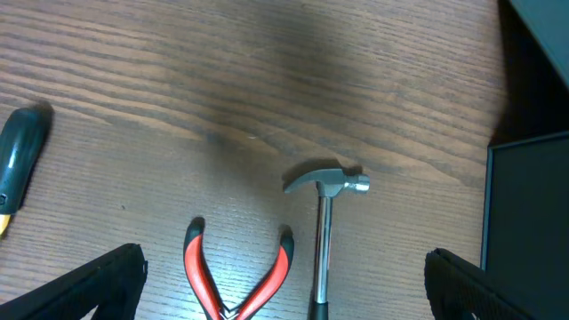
Q1. In this photo, which edge of the pliers near (202, 284) faces toward the hammer near (332, 180): left or right?
A1. Right

Q2. If the image is rotated 180 degrees, which side of the pliers near (202, 284) does the hammer near (332, 180) end up on: right or left?
A2. Left

Q3. If y increases upward from the bottom of the image, is the y of the pliers near (202, 284) minus the y of the hammer near (332, 180) negative or positive?
A3. Negative

